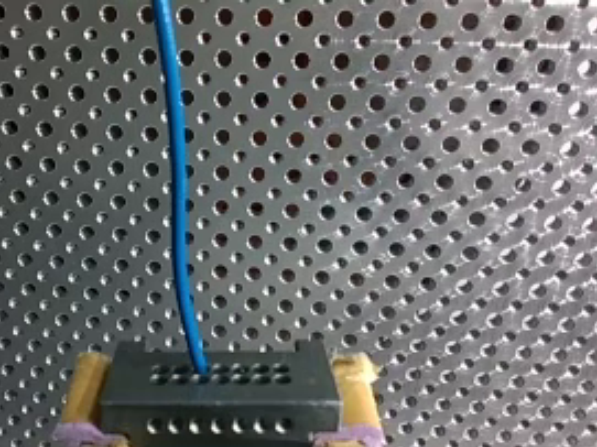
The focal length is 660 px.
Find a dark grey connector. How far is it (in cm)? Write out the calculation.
Location: (212, 399)
Edge pixels: (100, 396), (338, 396)
Span in the image = 338 - 100 = 238 px
Physical span ~ 4.1 cm
Depth = focal length * physical span / span in the image = 660 * 4.1 / 238 = 11.4 cm
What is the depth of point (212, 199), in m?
0.377
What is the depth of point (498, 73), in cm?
33.3
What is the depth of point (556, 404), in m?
0.404
